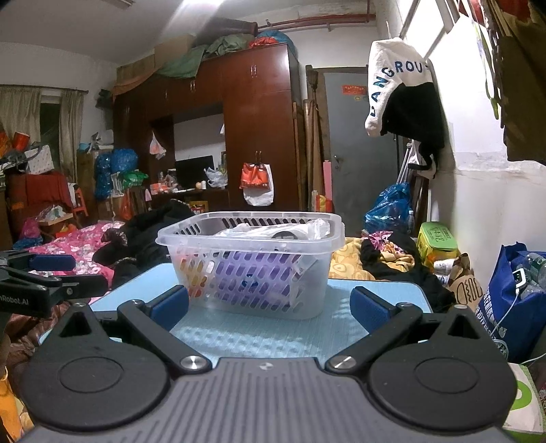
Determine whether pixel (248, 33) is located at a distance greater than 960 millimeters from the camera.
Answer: yes
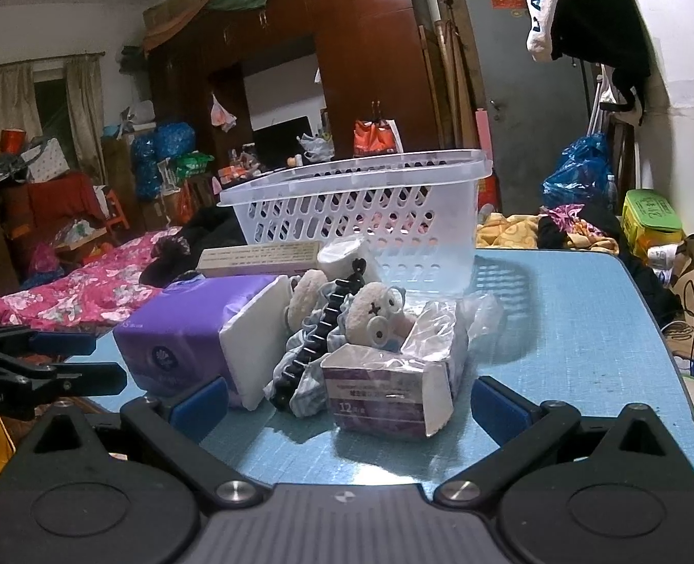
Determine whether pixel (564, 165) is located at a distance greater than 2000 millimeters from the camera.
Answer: no
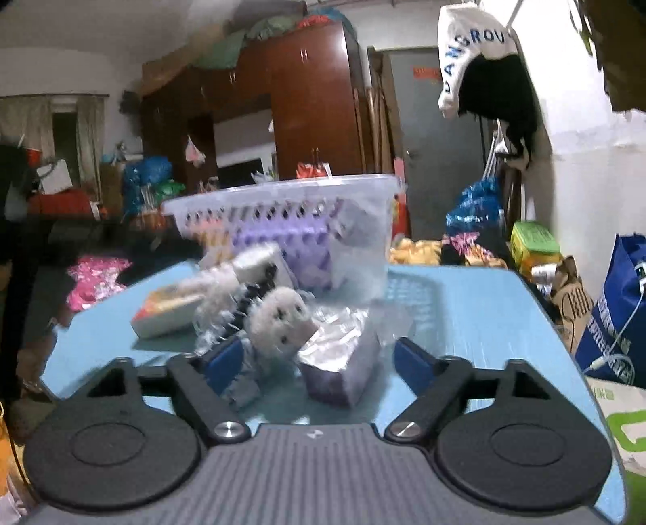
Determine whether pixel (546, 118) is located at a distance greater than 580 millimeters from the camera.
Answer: yes
